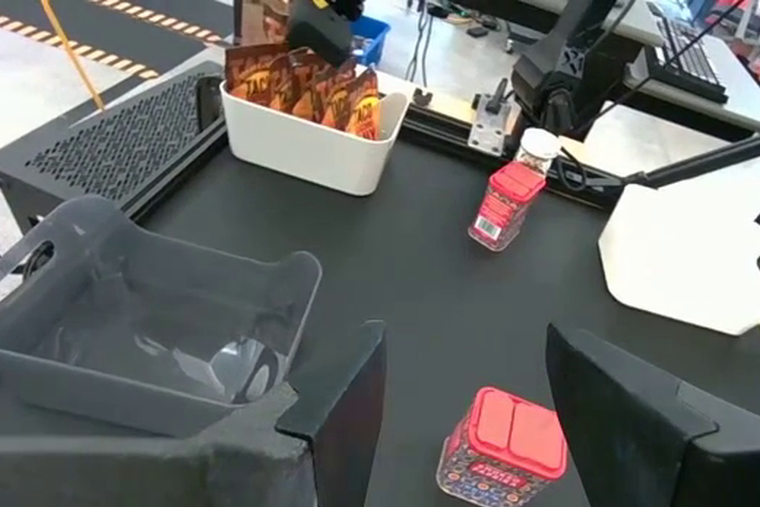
required vertical TCP shift to the pink pack at pixel (x=506, y=449), wrist frame = 0.15 m down
the pink pack at pixel (x=506, y=449) camera range = 0.30 m
gripper lateral delta to the pink pack at pixel (x=506, y=449) = 0.04 m right
